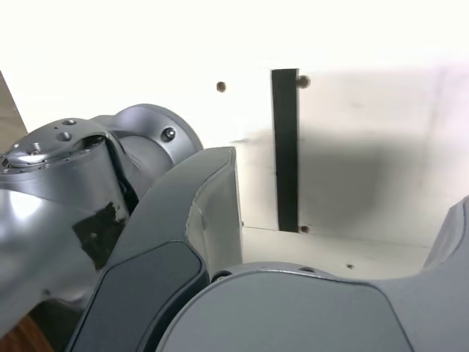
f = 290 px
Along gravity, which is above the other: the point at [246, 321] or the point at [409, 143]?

The point at [246, 321].

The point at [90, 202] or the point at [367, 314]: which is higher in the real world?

The point at [367, 314].

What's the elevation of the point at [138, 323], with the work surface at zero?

7.6 in.

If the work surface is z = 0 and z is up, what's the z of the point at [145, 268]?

7.1 in.

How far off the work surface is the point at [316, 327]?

7.4 in.

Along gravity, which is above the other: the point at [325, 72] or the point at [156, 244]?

The point at [156, 244].

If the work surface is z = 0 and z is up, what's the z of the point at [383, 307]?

7.1 in.

